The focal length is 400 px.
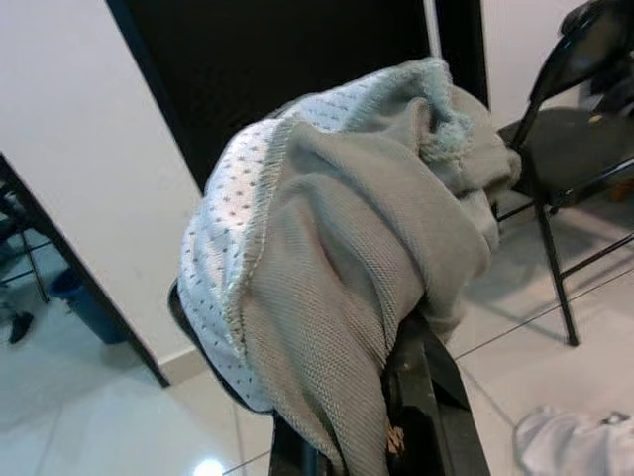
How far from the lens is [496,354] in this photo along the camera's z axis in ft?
3.020

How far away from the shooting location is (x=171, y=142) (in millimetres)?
899

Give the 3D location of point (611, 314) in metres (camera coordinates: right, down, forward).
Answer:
(0.673, 0.186, 0.917)

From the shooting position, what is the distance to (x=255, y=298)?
3.15 inches

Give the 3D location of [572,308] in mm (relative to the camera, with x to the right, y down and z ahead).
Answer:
(605, 179, 952)

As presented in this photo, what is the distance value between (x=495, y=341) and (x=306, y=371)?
1000mm

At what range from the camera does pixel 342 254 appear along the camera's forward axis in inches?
3.21

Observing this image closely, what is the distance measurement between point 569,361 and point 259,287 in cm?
99.8

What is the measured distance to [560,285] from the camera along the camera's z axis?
33.70 inches

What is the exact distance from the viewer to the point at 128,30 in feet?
2.669

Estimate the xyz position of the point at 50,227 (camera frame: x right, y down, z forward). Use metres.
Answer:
(-0.601, -0.014, 0.900)

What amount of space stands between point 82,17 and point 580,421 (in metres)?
1.227

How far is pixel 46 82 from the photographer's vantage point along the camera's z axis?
2.677ft

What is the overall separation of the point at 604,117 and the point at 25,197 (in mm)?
1309

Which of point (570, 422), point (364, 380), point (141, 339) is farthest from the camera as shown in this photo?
point (141, 339)

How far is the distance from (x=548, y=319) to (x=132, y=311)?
3.345 ft

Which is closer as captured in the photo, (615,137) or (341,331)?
(341,331)

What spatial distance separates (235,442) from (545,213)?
0.855 m

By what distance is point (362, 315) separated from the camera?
0.074 meters

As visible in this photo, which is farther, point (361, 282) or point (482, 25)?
point (482, 25)

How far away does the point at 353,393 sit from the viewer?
66mm

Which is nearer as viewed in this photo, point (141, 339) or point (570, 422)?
point (570, 422)

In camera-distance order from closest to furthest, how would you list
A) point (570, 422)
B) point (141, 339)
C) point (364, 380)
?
point (364, 380)
point (570, 422)
point (141, 339)
